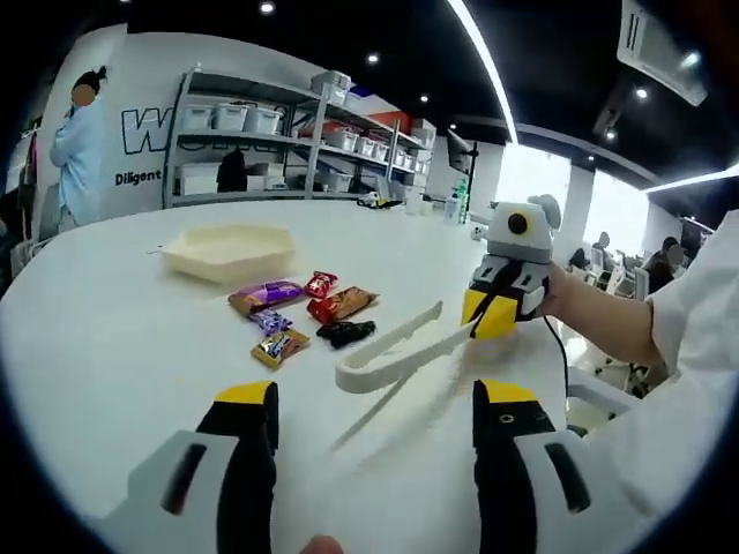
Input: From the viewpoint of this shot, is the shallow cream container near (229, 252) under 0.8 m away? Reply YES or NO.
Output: YES.
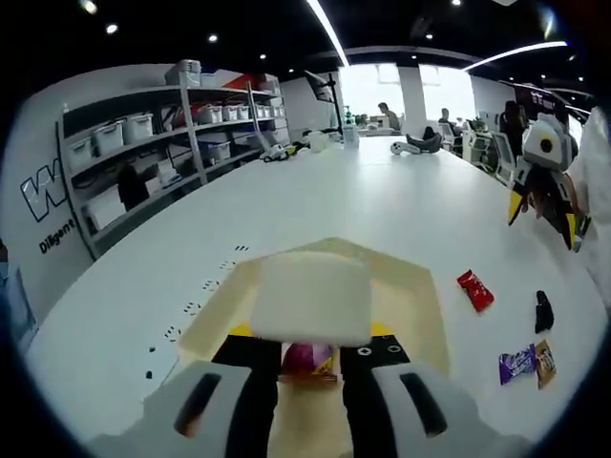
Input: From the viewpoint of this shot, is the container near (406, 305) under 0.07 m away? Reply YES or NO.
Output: NO.
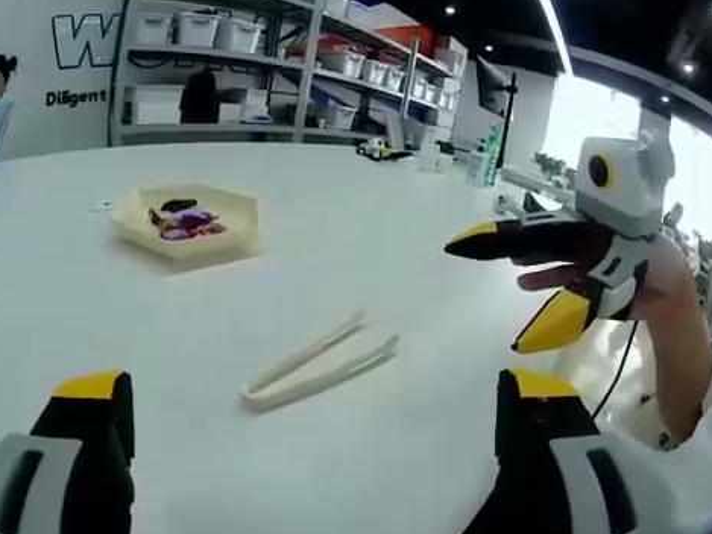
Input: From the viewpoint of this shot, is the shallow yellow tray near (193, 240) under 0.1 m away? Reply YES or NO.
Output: NO.
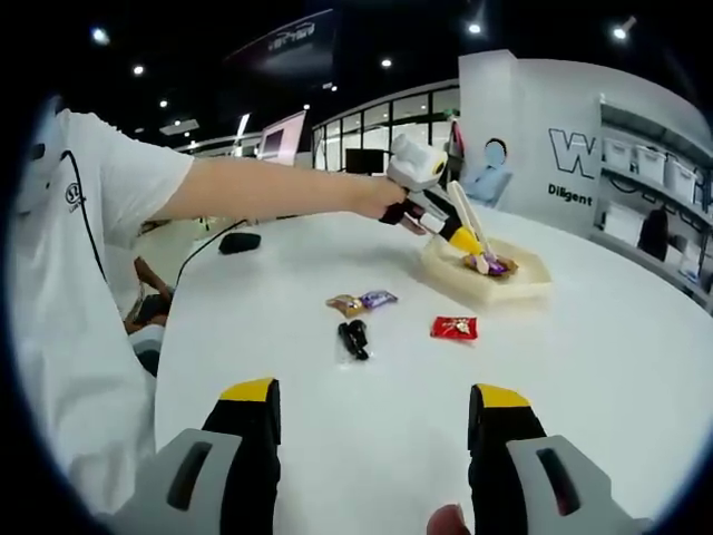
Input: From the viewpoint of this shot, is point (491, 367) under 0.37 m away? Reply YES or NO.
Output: YES.
